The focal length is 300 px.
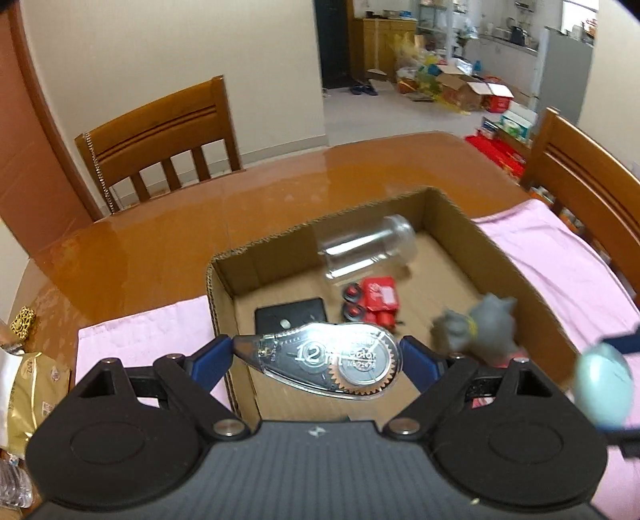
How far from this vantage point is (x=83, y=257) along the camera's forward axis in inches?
15.46

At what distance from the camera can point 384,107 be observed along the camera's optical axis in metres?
2.546

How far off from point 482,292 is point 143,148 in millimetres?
720

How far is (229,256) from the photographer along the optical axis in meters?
0.266

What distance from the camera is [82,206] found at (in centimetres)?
157.3

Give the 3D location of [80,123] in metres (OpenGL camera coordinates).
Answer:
(-1.508, 0.933, -1.277)

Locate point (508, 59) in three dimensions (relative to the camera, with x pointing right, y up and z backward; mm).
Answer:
(2686, 2931, -2722)

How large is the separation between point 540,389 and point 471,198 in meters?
0.401

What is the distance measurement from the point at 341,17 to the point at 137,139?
3.565 metres

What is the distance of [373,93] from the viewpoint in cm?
282.4

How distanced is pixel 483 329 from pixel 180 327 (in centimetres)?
29.5

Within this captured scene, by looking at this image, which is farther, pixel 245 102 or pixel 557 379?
pixel 245 102

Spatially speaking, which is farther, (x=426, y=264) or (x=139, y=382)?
(x=426, y=264)

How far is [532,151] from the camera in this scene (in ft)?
1.436

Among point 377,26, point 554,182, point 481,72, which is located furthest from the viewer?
point 481,72

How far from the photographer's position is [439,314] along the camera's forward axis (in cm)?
26.9

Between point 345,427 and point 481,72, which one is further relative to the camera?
point 481,72

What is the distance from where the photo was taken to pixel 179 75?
4.480ft

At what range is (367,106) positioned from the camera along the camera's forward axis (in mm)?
2559

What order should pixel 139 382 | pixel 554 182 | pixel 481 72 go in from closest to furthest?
pixel 139 382
pixel 554 182
pixel 481 72

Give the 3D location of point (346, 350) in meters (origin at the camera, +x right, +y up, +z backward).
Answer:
(0.014, -0.037, -0.133)

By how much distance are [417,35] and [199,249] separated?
155.17 inches

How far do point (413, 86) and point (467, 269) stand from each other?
3.359m
